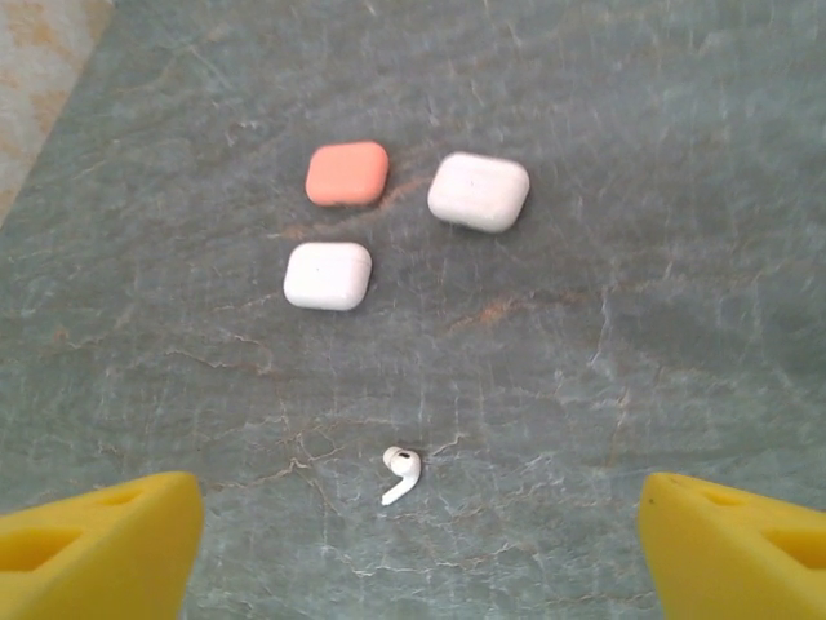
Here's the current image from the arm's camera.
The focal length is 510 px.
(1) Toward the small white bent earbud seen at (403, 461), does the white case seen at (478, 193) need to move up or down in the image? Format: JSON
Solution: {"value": "down"}
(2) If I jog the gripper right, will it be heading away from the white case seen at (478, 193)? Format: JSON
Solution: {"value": false}
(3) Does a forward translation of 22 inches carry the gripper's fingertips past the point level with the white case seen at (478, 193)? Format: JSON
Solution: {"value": true}
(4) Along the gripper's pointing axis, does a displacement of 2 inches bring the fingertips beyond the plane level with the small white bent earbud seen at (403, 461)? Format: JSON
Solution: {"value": false}
